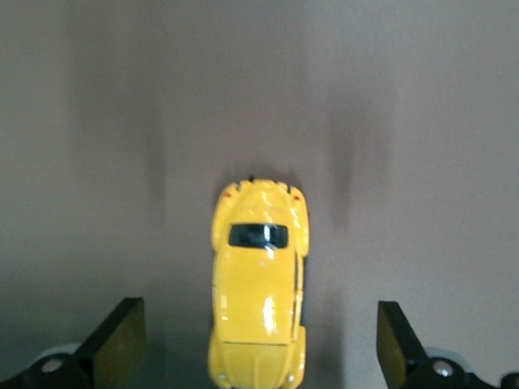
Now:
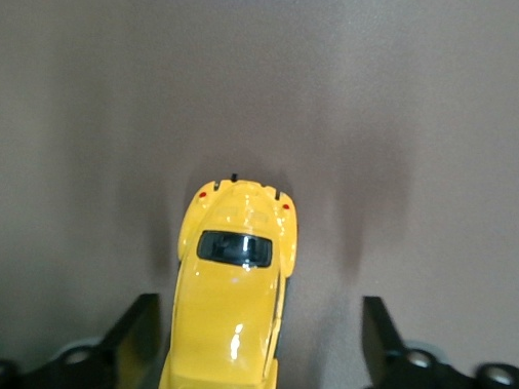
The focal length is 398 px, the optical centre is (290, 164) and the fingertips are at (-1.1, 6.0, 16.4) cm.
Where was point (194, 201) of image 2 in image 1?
[220, 201]
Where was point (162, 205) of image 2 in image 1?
[192, 207]
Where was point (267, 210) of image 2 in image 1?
[281, 203]
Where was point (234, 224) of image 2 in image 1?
[255, 216]
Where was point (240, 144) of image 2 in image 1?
[253, 147]
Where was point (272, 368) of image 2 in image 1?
[300, 334]
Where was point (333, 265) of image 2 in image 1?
[342, 244]
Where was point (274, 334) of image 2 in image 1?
[297, 303]
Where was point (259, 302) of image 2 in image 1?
[282, 277]
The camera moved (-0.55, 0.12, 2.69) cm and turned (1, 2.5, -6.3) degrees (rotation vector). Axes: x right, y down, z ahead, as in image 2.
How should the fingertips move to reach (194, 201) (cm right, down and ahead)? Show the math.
Match in image 1: (220, 201)
Lens distortion: small
Corrected for the turn = (220, 201) rotated by (-1, -2.5, 6.3) degrees = (198, 199)
Shift in x = 198 − 194 = 4 px, too small to triangulate
Depth by eye ≈ 15.3 cm
Right of the camera = (x − centre x) × depth ÷ focal length = (194 − 290) × 15.3 ÷ 398 = -3.7 cm
Down from the camera = (y − centre y) × depth ÷ focal length = (201 − 164) × 15.3 ÷ 398 = 1.4 cm
From the fingertips = (right, down, depth) − fingertips = (-3.7, 1.4, 15.3) − (-1.1, 6.0, 16.4) = (-2.6, -4.6, -1.1) cm
Between the fingers? no
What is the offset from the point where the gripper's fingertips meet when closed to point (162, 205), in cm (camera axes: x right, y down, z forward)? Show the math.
Match in image 1: (192, 207)
Lens distortion: small
Corrected for the turn = (192, 207) rotated by (-1, -2.5, 6.3) degrees = (169, 202)
Shift in x = 169 − 162 = 7 px, too small to triangulate
Depth by eye ≈ 16.6 cm
Right of the camera = (x − centre x) × depth ÷ focal length = (162 − 290) × 16.6 ÷ 398 = -5.3 cm
Down from the camera = (y − centre y) × depth ÷ focal length = (205 − 164) × 16.6 ÷ 398 = 1.7 cm
From the fingertips = (right, down, depth) − fingertips = (-5.3, 1.7, 16.6) − (-1.1, 6.0, 16.4) = (-4.2, -4.3, 0.2) cm
Between the fingers? no
